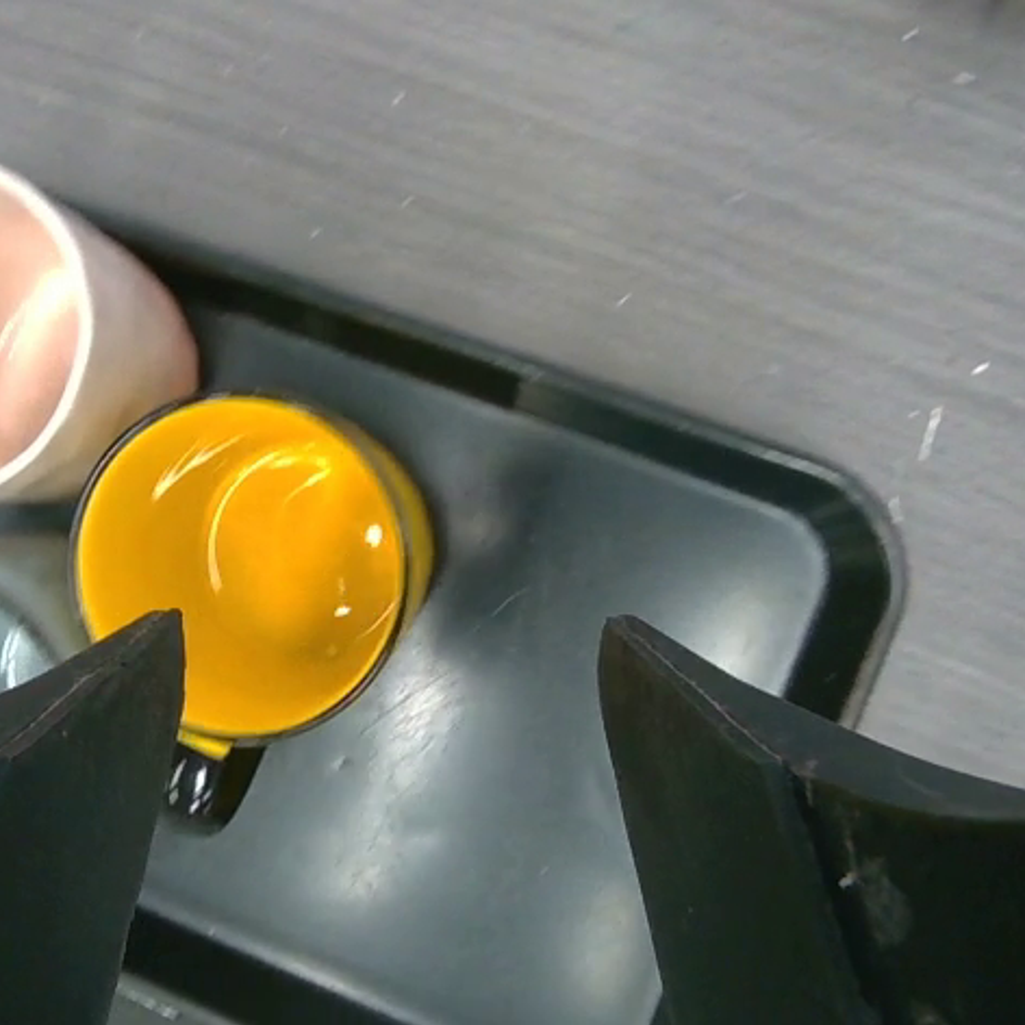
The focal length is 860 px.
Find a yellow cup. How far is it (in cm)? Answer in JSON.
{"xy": [255, 515], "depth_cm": 25.1}
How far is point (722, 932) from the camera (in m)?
0.09
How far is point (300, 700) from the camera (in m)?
0.22
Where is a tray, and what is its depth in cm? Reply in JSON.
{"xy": [420, 874], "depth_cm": 29.2}
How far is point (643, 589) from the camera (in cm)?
28.0
